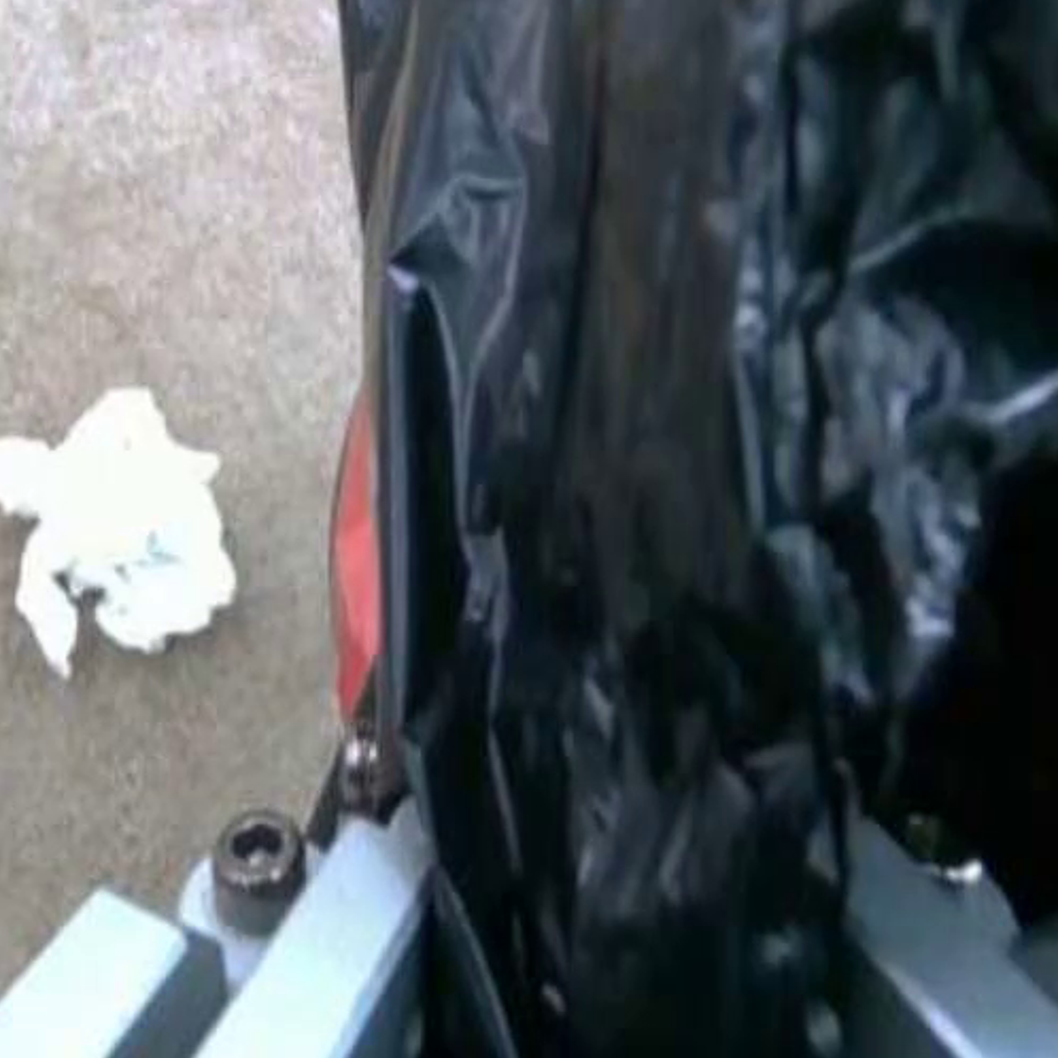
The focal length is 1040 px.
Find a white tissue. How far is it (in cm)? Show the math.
Position in the image: (120, 500)
Edge pixels: (22, 558), (212, 494)
Span in the image = sqrt((212 - 22)^2 + (558 - 494)^2) = 200 px
Physical span ≈ 6.9 cm
Depth = focal length * physical span / span in the image = 1040 * 6.9 / 200 = 35.9 cm
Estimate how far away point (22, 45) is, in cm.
47.0
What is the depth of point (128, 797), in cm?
36.4
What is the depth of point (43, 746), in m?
0.359
